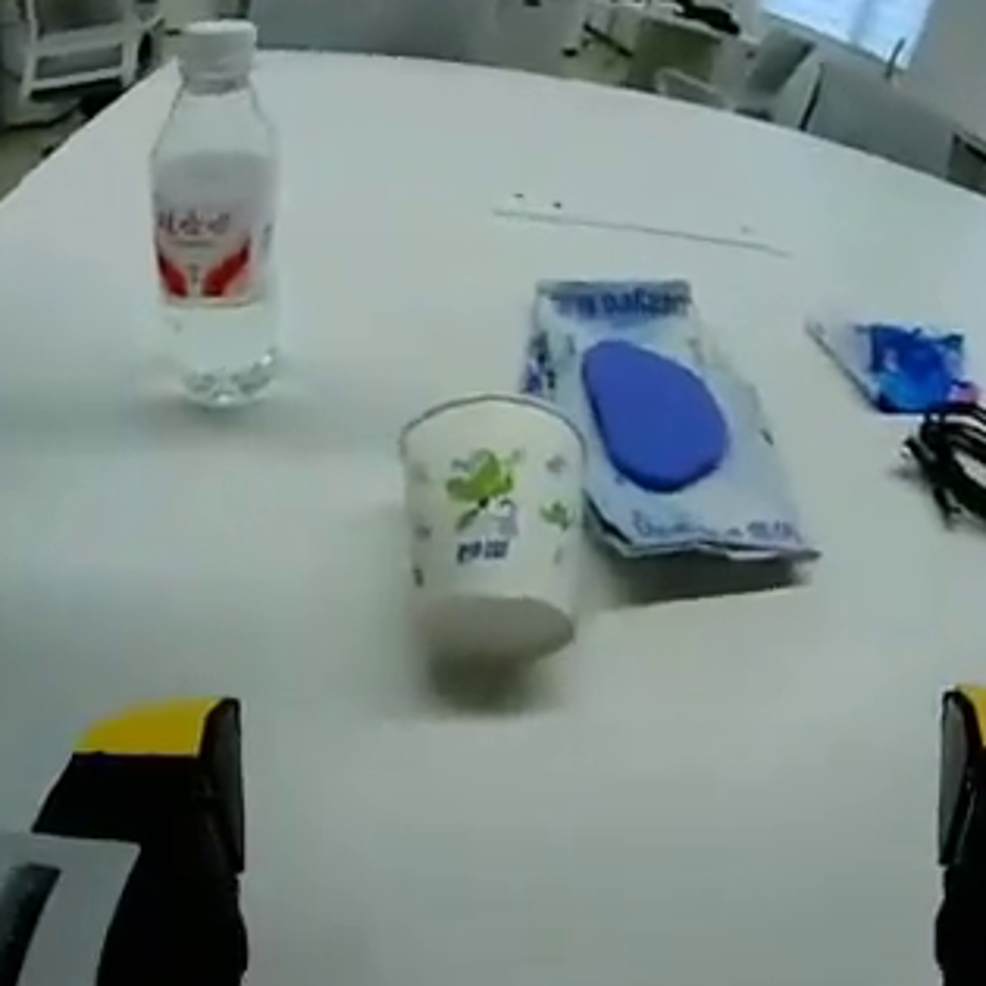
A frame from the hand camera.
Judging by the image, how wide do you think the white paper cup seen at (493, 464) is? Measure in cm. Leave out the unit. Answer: 5.8
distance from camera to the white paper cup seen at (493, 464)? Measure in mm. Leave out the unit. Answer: 223
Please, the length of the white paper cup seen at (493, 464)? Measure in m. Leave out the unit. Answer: 0.093
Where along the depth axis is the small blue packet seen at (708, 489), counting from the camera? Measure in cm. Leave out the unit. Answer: 32.4
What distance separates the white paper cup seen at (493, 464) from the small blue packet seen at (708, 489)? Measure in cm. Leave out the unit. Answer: 13.8
